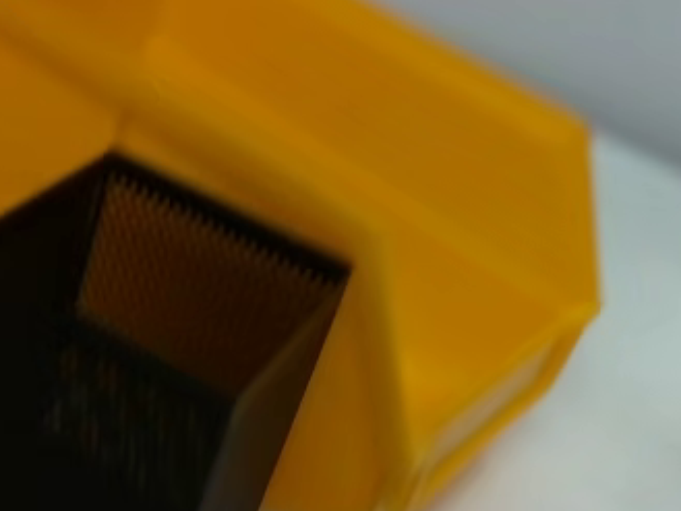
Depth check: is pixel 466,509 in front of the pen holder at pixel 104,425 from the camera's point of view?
no

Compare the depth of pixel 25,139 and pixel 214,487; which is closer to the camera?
pixel 214,487

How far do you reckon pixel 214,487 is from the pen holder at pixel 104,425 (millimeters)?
28 millimeters

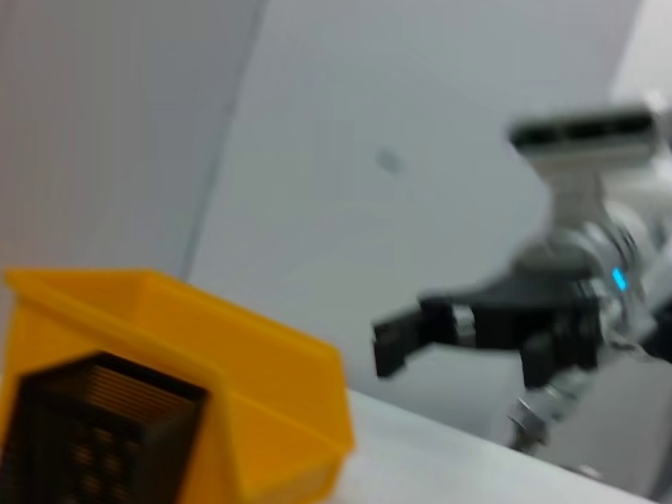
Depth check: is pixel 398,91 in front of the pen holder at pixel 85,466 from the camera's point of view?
no

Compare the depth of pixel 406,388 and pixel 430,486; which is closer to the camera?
pixel 430,486

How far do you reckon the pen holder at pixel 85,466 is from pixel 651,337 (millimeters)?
1794 millimeters

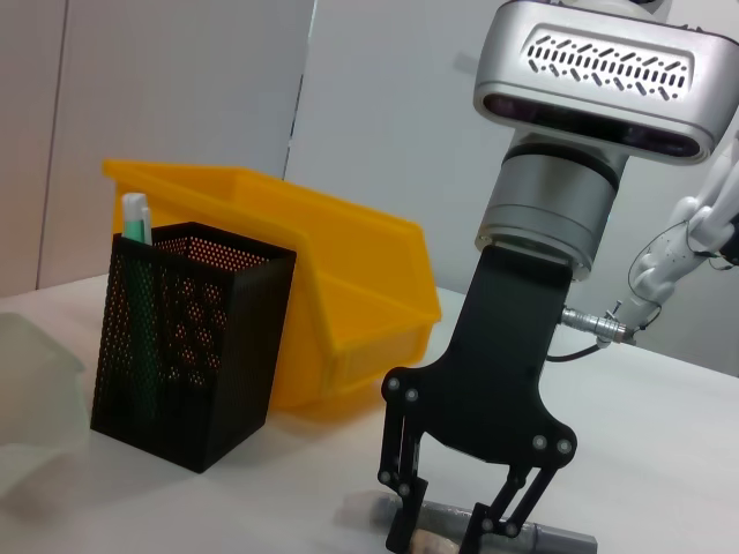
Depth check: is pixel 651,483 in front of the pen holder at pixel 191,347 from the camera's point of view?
no

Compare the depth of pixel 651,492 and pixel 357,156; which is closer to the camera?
pixel 651,492

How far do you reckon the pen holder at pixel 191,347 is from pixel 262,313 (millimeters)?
44 millimeters

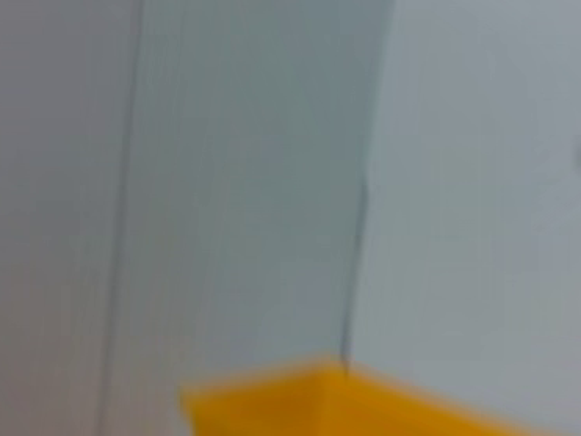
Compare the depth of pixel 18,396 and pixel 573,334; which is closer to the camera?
pixel 18,396

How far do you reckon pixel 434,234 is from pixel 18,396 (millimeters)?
551 millimeters

